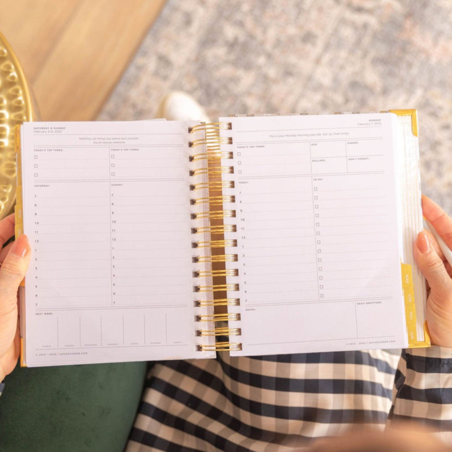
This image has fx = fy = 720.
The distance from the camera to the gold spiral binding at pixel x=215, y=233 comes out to 673 millimetres.
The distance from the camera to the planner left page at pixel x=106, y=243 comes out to 662 millimetres.
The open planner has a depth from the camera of 676 millimetres.
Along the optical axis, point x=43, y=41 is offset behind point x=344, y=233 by 318 millimetres.
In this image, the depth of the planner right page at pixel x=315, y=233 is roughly 665 millimetres.
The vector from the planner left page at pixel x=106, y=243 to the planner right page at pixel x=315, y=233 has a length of 194 millimetres.
